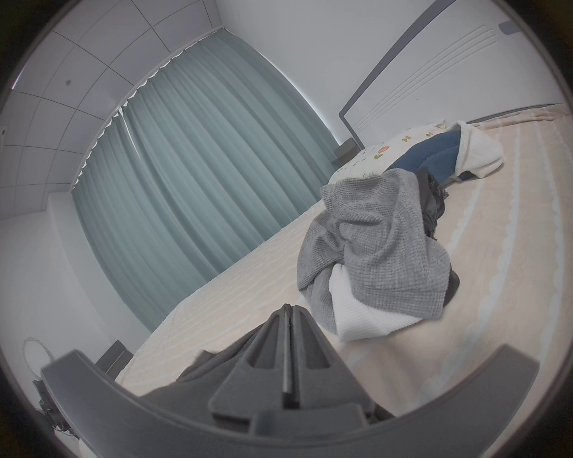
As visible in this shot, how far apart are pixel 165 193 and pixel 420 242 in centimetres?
177.2

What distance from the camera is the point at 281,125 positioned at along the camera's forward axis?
126.9 cm

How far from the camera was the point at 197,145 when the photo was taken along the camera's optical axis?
1.21m

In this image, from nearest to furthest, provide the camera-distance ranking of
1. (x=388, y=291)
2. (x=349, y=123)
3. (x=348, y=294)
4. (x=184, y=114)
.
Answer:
(x=388, y=291), (x=348, y=294), (x=349, y=123), (x=184, y=114)

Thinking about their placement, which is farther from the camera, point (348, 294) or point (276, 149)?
point (276, 149)

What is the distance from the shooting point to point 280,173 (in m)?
1.33

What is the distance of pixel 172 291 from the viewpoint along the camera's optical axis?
1439mm

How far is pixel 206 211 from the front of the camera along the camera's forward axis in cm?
131.9

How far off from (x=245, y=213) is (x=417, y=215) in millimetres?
1332

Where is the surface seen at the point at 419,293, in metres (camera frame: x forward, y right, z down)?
(0.092, 0.105, 0.050)

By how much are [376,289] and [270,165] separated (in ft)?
4.47

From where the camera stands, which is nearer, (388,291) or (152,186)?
(388,291)

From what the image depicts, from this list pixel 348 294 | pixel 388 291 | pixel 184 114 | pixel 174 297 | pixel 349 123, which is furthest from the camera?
pixel 174 297

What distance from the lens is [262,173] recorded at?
131.1 cm

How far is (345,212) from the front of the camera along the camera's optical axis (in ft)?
0.57

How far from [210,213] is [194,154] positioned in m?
0.58

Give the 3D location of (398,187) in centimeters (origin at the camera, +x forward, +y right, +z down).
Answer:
(15.4, 13.2, -4.9)

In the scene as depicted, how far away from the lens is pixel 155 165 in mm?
1198

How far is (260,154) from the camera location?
1.28 metres

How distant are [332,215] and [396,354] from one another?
177 mm

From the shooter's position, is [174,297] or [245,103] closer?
[245,103]

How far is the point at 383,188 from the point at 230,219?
133.5 centimetres

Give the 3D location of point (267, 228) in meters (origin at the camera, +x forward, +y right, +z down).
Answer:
(1.387, -0.167, -0.009)
